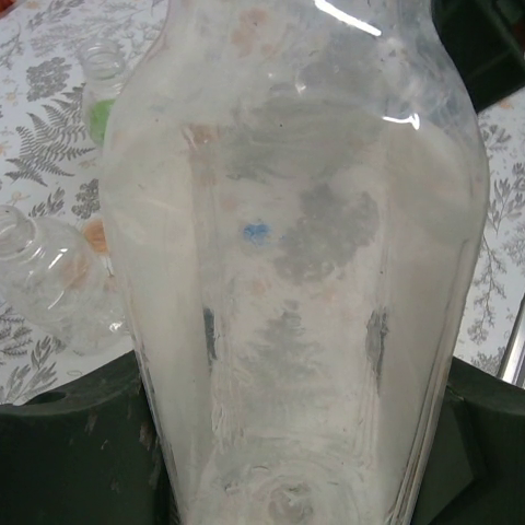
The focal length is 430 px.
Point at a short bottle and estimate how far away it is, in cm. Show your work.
Pixel: (39, 273)
Edges: (19, 312), (86, 239)
Size in pixels = sqrt((86 - 19)^2 + (312 - 239)^2) = 99 px
Real size ≈ 6.2 cm
Depth = focal length * real size / size in pixels = 430 * 6.2 / 99 = 26.9 cm
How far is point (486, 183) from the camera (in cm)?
43.5
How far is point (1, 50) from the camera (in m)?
0.524
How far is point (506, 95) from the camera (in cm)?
24.7
